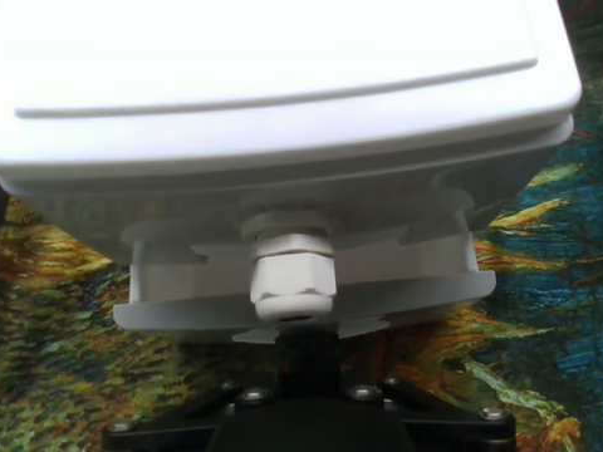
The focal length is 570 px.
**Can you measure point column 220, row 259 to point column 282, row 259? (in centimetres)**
About 7.8 centimetres.

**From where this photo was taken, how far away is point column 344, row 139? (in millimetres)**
About 152 millimetres.

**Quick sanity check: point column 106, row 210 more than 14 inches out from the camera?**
No.

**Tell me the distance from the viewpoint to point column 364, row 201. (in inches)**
About 7.0 inches.

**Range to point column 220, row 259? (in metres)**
About 0.244 metres.

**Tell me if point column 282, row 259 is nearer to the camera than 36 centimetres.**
Yes.

